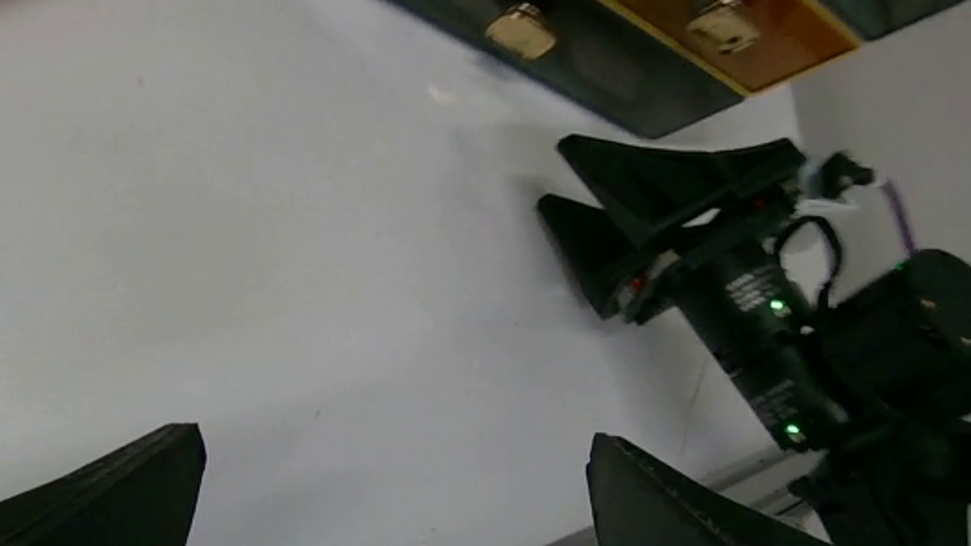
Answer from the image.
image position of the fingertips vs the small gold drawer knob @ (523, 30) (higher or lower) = lower
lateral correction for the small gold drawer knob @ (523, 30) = right
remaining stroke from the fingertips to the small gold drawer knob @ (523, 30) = 13.1 inches
